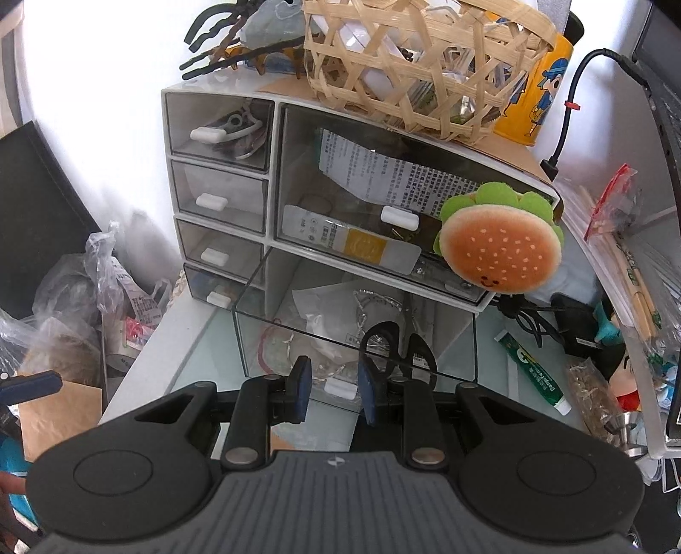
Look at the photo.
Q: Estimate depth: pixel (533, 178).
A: 0.129 m
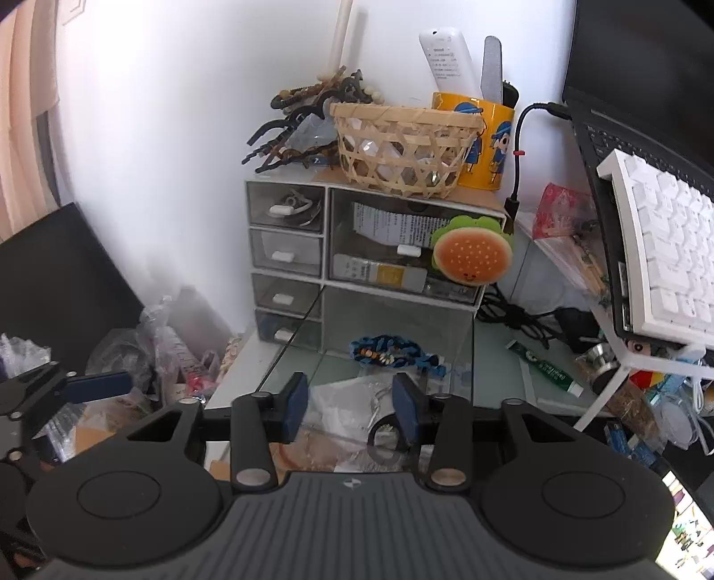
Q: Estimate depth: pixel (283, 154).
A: 0.294 m
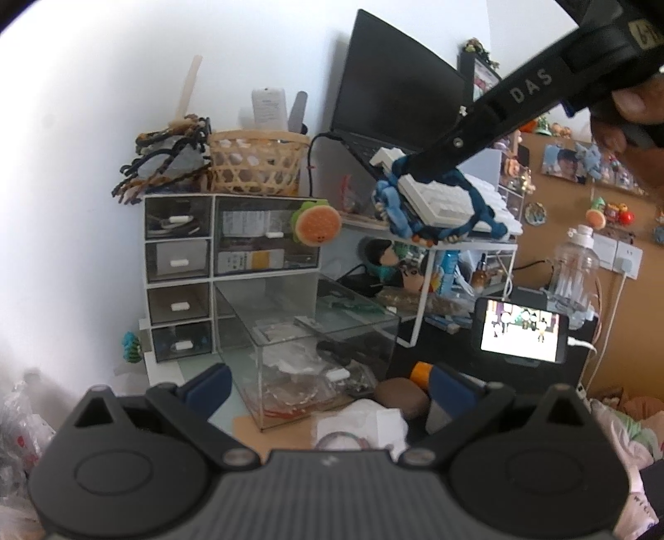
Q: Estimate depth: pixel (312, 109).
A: 0.474 m
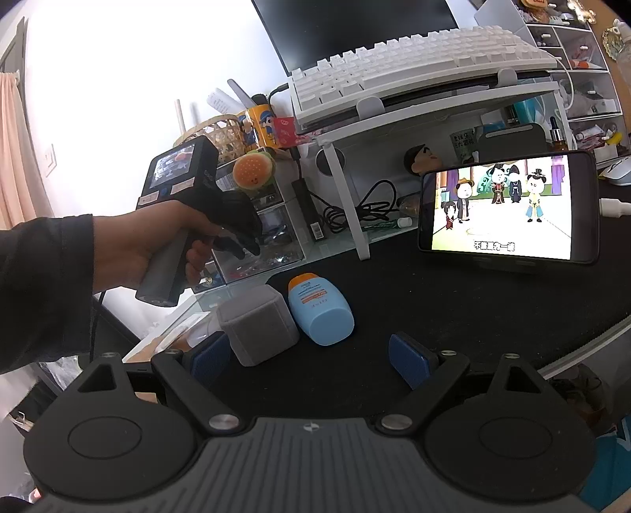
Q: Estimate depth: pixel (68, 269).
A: 0.160 m
